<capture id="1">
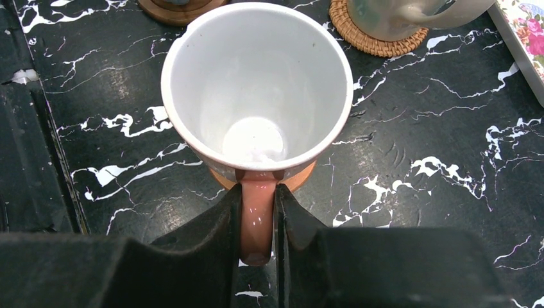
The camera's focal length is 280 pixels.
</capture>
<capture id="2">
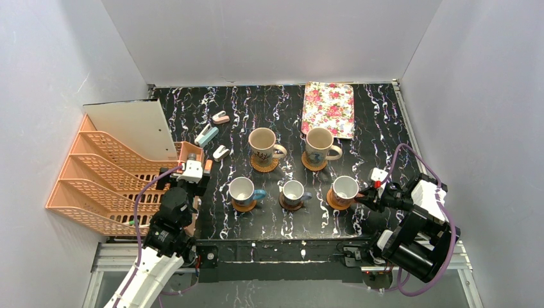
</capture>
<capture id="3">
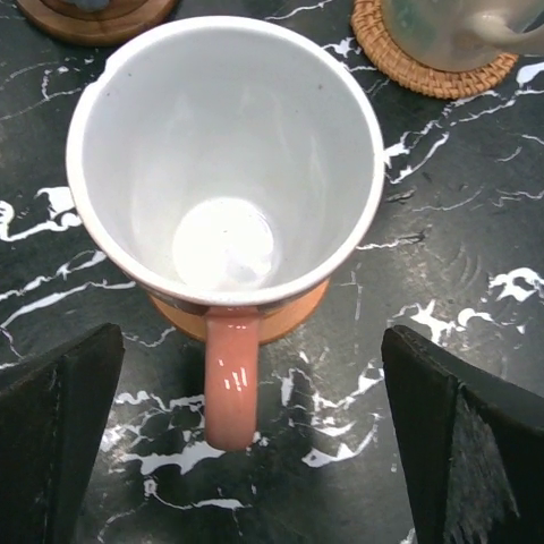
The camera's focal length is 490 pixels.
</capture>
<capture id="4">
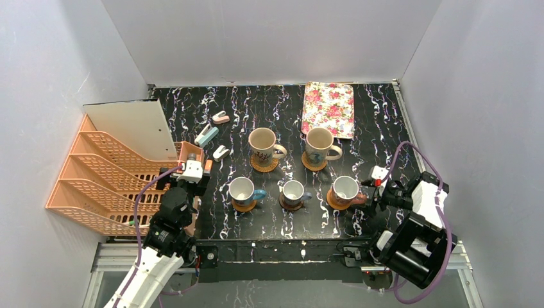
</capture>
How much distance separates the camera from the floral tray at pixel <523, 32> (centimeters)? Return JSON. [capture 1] {"value_cm": 27.2}
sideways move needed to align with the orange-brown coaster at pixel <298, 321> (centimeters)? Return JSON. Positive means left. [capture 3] {"left_cm": -1.9}
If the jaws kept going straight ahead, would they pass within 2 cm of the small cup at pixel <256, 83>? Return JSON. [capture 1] {"value": false}
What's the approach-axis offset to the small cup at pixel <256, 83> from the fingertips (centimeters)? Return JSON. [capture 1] {"value_cm": 5.2}
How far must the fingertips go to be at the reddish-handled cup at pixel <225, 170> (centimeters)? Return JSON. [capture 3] {"value_cm": 7.3}
